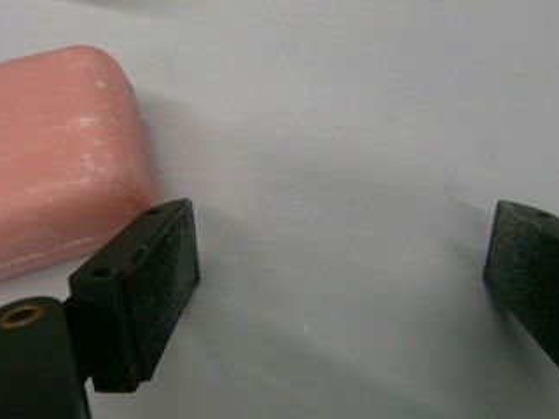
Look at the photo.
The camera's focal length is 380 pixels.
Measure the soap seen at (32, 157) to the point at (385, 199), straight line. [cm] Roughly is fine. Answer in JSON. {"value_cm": 9}
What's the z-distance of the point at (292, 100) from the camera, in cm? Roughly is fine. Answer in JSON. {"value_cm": 13}
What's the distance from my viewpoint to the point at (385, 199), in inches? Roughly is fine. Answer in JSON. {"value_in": 4}
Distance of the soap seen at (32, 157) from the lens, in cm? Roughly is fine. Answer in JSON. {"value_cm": 9}
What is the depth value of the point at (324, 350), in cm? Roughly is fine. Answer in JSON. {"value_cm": 9}
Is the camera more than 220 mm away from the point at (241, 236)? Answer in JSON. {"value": false}
